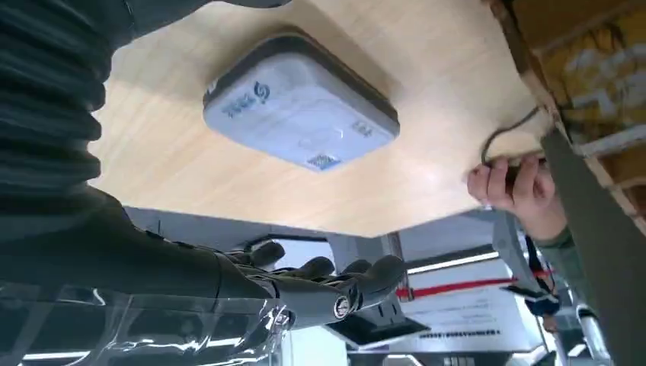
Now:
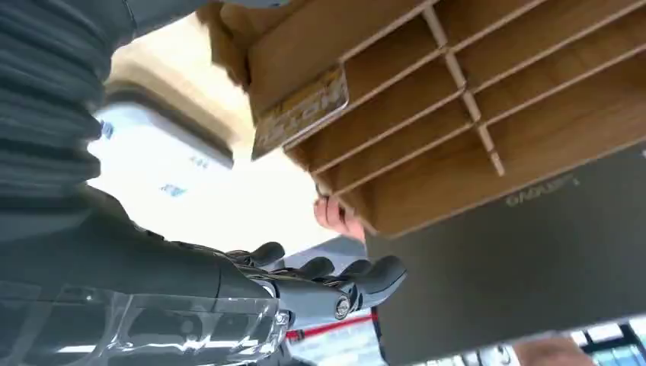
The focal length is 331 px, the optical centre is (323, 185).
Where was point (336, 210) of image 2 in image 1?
[501, 183]
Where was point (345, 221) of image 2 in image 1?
[512, 195]
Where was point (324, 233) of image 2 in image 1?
[467, 204]
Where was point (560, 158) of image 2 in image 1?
out of view
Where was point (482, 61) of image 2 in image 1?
out of view
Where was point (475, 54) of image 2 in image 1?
out of view
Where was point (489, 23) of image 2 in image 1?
out of view
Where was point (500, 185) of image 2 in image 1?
out of view
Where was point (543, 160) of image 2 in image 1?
out of view
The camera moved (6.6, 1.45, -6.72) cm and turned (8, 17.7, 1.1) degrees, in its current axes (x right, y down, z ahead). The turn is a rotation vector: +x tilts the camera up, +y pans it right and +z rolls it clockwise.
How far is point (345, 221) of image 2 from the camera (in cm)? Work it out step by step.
In image 1: (512, 195)
Lens distortion: small
Without the rotation = (512, 195) rotated by (-8, -17.7, -1.1) degrees = (395, 236)
Parallax in x = 395 − 345 = 50 px
Pixels from centre = 395 − 323 = 72 px
Depth = (focal length × move right − pixels from centre × move ahead) / parallax = (331 × 6.6 − 72 × (-6.72)) / 50 = (2184.6 − (-483.84)) / 50 = 2668.44 / 50 = 53.4 cm
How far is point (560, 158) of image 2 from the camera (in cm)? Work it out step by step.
In image 1: out of view, so can't triangulate
Depth by eye ≈ 21.0 cm
